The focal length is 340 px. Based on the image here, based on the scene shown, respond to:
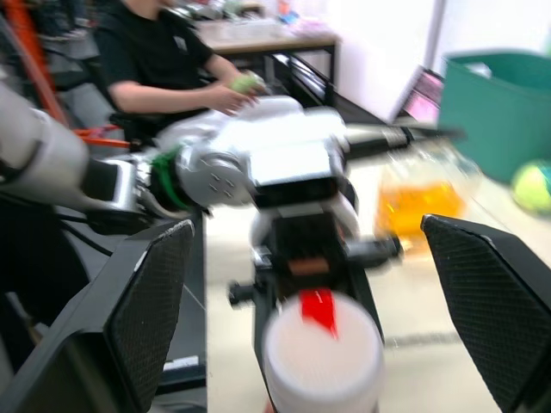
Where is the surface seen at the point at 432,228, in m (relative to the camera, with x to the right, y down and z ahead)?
(0.046, 0.007, 0.100)

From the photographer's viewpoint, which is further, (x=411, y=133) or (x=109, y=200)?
(x=109, y=200)

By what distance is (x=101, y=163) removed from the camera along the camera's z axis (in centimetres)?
31.0

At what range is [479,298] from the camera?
76 millimetres

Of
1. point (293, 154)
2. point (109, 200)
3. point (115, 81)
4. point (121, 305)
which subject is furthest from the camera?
point (115, 81)

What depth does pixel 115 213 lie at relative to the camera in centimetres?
30.5

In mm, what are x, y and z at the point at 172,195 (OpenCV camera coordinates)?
(-89, -7, 292)

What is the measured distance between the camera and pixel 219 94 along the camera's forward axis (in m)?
0.97

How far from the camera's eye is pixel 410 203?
366 mm

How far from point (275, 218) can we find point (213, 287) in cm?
22.4

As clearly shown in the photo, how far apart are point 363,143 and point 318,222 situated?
50 millimetres

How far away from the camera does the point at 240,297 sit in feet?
0.61

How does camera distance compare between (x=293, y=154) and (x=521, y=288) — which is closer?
(x=521, y=288)

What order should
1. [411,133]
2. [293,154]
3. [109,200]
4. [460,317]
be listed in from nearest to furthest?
[460,317] < [293,154] < [411,133] < [109,200]

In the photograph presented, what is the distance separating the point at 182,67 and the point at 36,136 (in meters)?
1.03

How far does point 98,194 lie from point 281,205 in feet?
0.73

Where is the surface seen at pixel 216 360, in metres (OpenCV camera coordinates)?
(-0.052, 0.138, 0.299)

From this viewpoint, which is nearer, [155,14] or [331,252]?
[331,252]

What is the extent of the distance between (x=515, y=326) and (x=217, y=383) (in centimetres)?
26.8

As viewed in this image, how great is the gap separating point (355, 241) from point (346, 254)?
0.01 metres

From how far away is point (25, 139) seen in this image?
0.23 m

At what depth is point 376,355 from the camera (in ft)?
0.32

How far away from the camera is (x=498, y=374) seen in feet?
0.23
